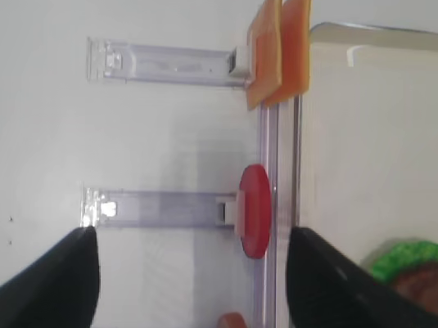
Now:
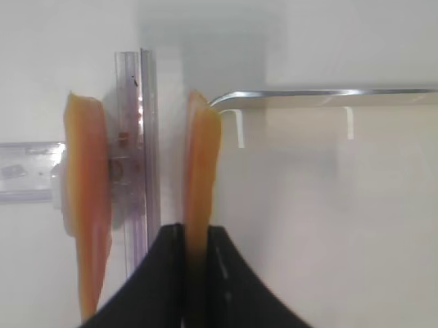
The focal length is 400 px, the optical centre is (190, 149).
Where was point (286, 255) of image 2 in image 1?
[355, 138]
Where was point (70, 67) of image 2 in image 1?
[235, 9]
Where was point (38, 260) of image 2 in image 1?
[204, 123]
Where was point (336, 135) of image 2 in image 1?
[385, 63]
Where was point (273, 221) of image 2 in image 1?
[347, 114]
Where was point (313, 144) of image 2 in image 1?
[372, 67]
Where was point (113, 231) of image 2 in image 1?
[250, 109]
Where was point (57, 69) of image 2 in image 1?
[227, 10]
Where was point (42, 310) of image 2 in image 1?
[203, 157]
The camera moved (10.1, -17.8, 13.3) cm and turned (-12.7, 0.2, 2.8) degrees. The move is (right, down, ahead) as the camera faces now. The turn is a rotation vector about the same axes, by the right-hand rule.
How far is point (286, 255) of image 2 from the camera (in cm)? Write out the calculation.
In image 1: (355, 138)
Lens distortion: small
Corrected for the turn = (355, 138) rotated by (12.7, -0.2, -2.8) degrees = (356, 39)
Parallax in y = 39 - 255 = -216 px
Pixels from centre = 39 - 149 = -110 px
Depth = (focal length · move down - pixels from centre · move ahead) / parallax = (400 · (-17.8) - (-110) · 13.3) / (-216) = (-7120 - (-1463)) / (-216) = -5657 / (-216) = 26.2 cm
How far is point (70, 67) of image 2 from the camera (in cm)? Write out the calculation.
In image 1: (235, 9)
Lens distortion: small
Corrected for the turn = (235, 9) rotated by (12.7, -0.2, -2.8) degrees = (229, -103)
Parallax in y = -103 - 67 = -170 px
Pixels from centre = -103 - 149 = -252 px
Depth = (focal length · move down - pixels from centre · move ahead) / parallax = (400 · (-17.8) - (-252) · 13.3) / (-170) = (-7120 - (-3351.6)) / (-170) = -3768.4 / (-170) = 22.2 cm
